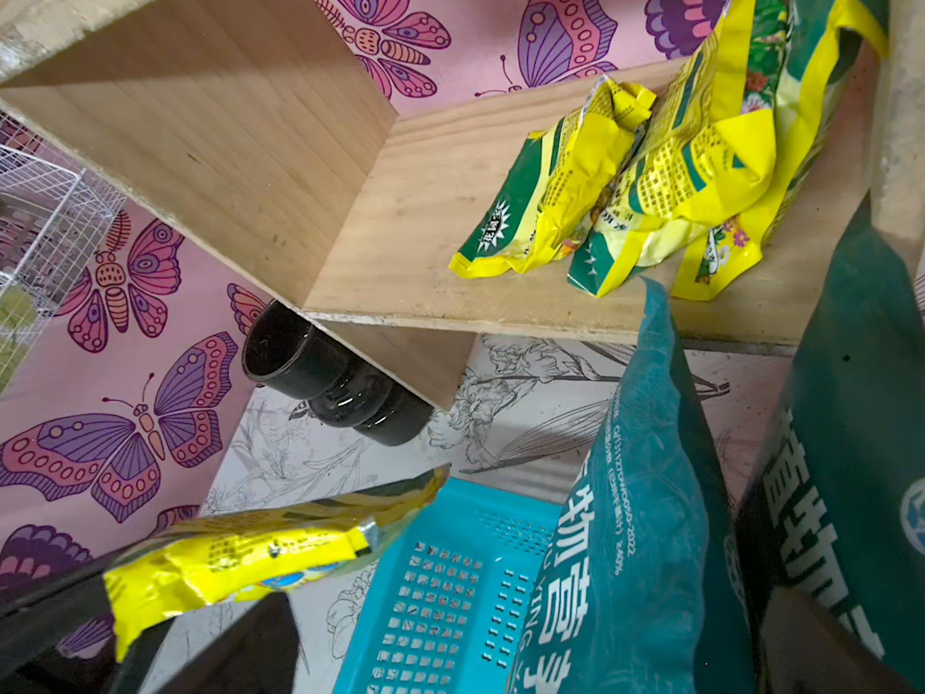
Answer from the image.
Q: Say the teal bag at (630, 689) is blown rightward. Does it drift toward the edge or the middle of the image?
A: the edge
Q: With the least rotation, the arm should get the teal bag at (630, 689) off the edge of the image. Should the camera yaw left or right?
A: left
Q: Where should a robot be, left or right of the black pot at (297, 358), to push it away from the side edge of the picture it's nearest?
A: left
